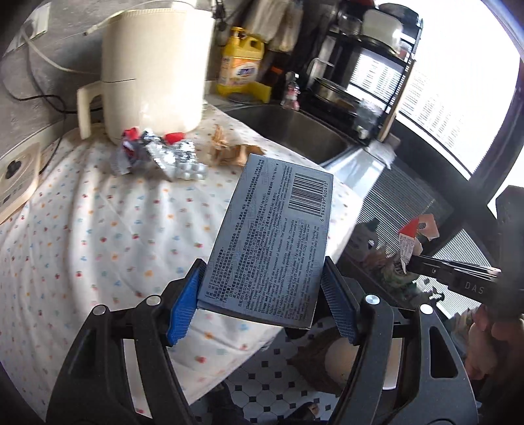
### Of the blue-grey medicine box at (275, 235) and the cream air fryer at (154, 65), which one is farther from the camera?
The cream air fryer is deeper.

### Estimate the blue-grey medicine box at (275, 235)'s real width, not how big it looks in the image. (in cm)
The blue-grey medicine box at (275, 235): about 6.1 centimetres.

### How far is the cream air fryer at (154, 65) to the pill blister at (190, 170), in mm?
Best guess: 184 millimetres.

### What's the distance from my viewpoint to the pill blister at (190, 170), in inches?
Approximately 10.5 inches.

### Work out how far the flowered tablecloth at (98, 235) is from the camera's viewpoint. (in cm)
Around 18.5 centimetres.

